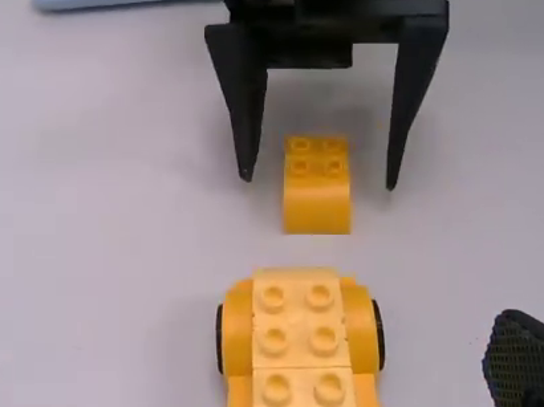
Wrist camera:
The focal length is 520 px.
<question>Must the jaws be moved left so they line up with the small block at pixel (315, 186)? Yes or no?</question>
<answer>no</answer>
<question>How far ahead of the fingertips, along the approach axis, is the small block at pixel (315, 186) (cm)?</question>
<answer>The small block at pixel (315, 186): 14.3 centimeters.</answer>
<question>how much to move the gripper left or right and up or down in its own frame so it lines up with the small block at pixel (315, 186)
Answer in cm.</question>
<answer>Go 3.6 centimeters right and 4.8 centimeters down.</answer>
